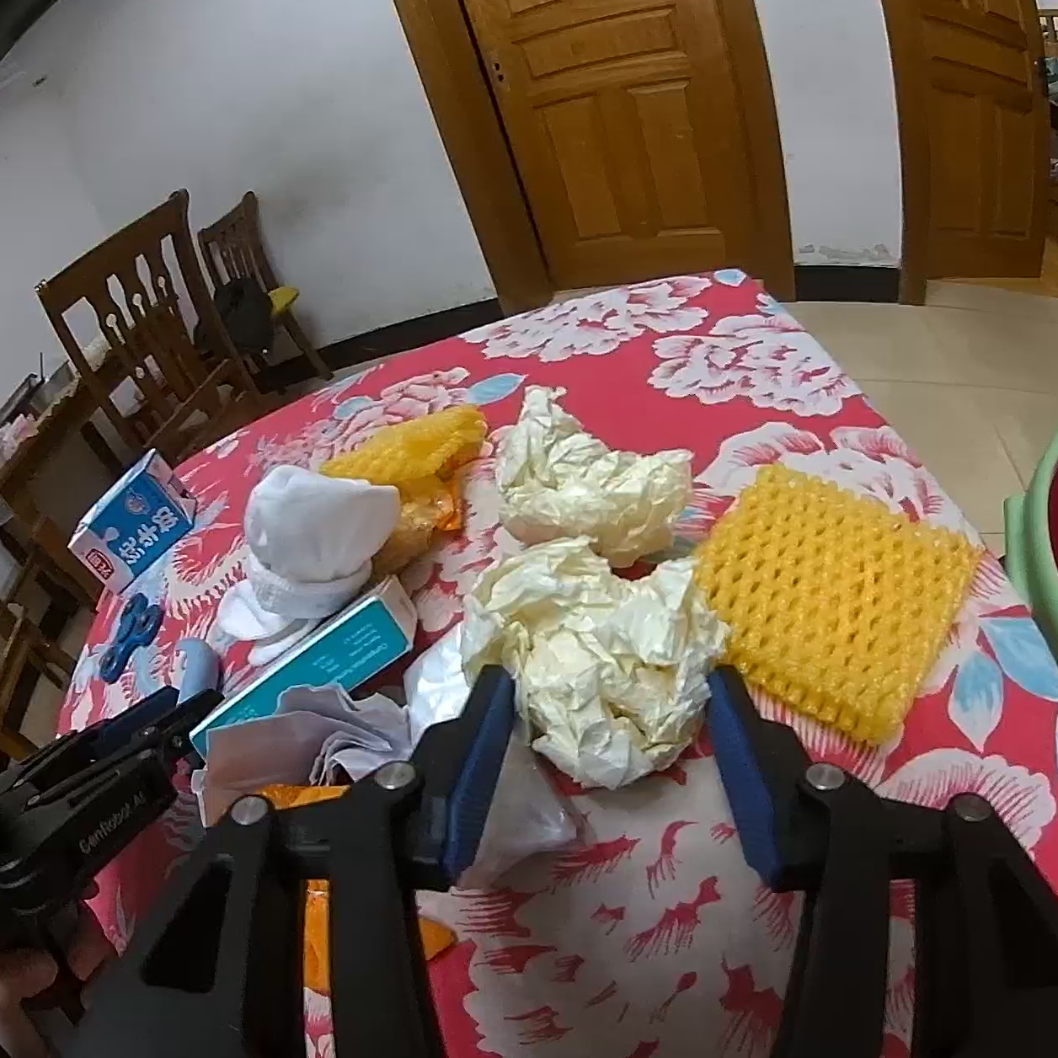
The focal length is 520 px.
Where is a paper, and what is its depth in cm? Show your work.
Pixel: (606, 656)
Opposite edges: (462, 637), (706, 685)
Size in pixels = sqrt((706 - 462)**2 + (685 - 637)**2) = 249 px
Actual size ~ 5.9 cm
Distance = focal length * actual size / size in pixels = 520 * 5.9 / 249 = 12.3 cm
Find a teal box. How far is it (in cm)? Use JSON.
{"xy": [359, 641], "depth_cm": 13.9}
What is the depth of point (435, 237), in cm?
146.2
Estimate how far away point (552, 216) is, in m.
1.59
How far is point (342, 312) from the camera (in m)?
1.72
